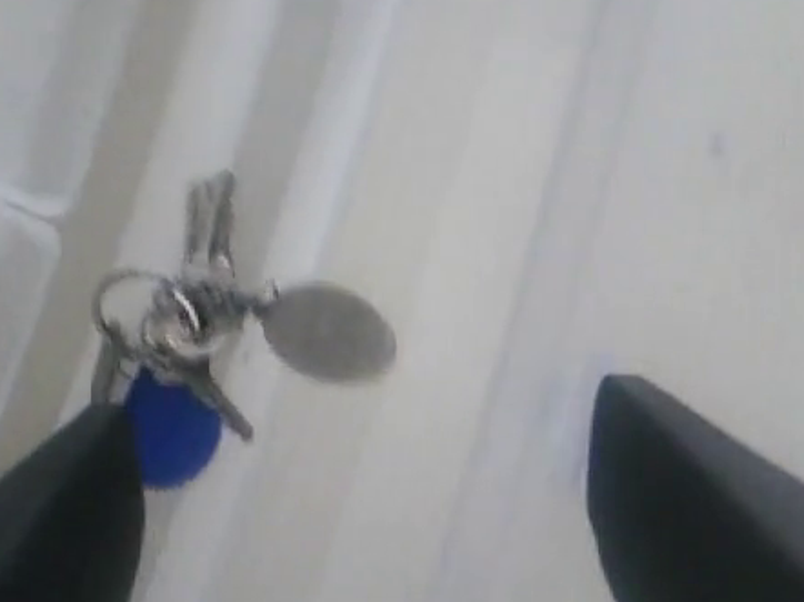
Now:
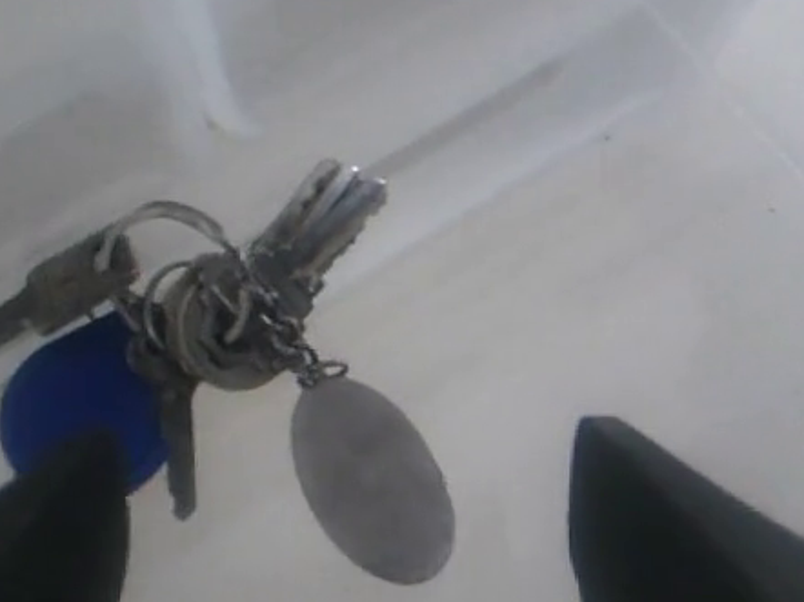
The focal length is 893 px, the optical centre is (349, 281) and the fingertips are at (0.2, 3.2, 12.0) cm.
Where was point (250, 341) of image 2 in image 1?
[212, 315]
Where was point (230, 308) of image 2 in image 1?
[187, 306]
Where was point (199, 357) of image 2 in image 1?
[190, 348]
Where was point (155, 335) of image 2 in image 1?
[162, 357]
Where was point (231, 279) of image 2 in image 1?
[177, 289]
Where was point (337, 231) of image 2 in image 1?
[221, 222]
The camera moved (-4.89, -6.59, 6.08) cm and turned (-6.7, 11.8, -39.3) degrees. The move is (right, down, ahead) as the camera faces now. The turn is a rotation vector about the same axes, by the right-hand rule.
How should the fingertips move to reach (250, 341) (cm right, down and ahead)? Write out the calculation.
Same point in image 1: (212, 315)
Lens distortion: small
Corrected for the turn = (212, 315) rotated by (6.7, -11.8, 39.3) degrees = (73, 53)
Shift in y = 53 - 341 = -288 px
Pixels from centre = 53 - 281 = -228 px
Depth = (focal length * move down - pixels from centre * move ahead) / shift = (893 * (-6.59) - (-228) * 6.08) / (-288) = (-5884.87 - (-1386.24)) / (-288) = -4498.63 / (-288) = 15.6 cm
Right of the camera = (x - centre x) * depth / focal length = (250 - 349) * 15.6 / 893 = -1.7 cm
Down from the camera = (y - centre y) * depth / focal length = (341 - 281) * 15.6 / 893 = 1.0 cm
From the fingertips = (right, down, depth) - fingertips = (-1.7, 1.0, 15.6) - (0.2, 3.2, 12.0) = (-1.9, -2.2, 3.6) cm
If I closed now, would that point be between the fingertips? no
